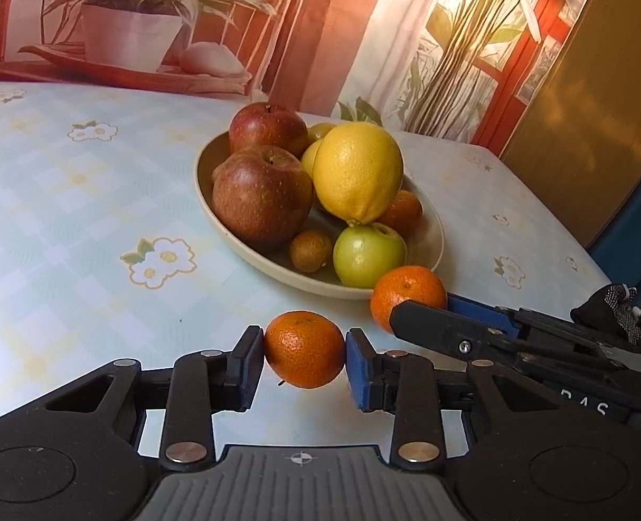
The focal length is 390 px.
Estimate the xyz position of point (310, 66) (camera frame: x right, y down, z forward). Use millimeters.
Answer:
(-12, -286, 534)

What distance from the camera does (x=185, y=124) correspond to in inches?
13.63

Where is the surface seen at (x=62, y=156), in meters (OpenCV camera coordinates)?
(-0.204, -0.080, 0.255)

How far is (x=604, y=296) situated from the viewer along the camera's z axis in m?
0.35

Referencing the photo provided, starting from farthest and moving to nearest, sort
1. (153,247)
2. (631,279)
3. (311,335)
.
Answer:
(631,279), (153,247), (311,335)

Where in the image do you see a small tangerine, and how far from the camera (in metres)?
(305,349), 0.137 metres

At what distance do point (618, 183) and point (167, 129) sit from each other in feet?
2.80

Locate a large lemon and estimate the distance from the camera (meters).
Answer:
(358,173), 0.216 meters

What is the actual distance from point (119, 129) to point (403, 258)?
0.868 ft

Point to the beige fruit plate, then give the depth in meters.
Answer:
(432, 229), 0.316 meters

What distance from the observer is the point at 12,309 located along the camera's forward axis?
0.16m

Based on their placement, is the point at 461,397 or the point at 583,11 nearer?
the point at 461,397

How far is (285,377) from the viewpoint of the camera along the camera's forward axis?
0.14 meters

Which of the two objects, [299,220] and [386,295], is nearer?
[386,295]

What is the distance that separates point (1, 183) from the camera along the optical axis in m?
0.21

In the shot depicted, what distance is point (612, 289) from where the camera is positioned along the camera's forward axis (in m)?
0.36

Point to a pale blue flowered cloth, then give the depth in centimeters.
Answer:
[46, 213], 21.4 centimeters

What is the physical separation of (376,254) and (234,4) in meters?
0.40

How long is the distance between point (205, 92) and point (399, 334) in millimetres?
464

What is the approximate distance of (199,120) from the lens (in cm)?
36.0

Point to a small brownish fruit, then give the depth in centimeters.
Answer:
(311, 251), 24.1 centimeters

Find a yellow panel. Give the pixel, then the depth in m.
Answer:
[616, 86], 0.557 m

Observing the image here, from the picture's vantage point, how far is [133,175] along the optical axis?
0.27 m
